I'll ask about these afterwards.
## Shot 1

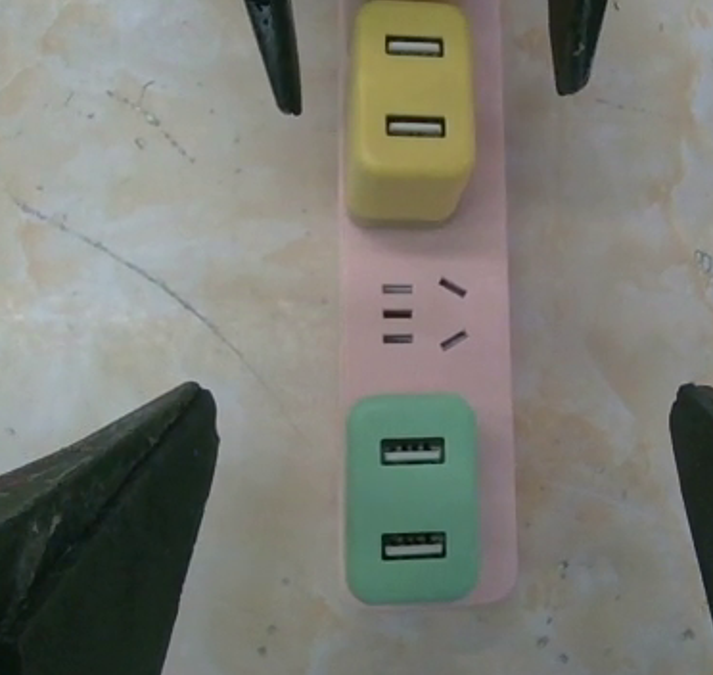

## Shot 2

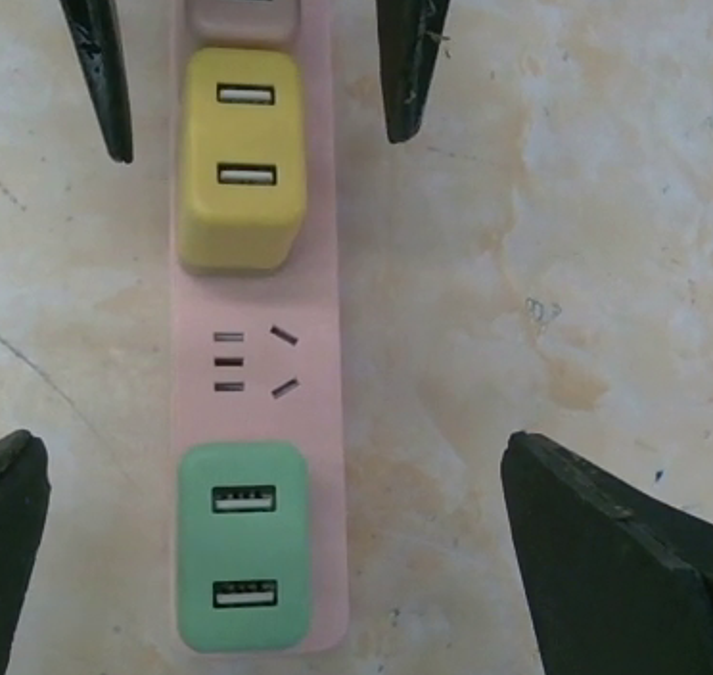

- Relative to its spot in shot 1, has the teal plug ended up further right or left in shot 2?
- Left.
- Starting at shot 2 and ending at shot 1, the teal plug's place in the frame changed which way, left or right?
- Right.
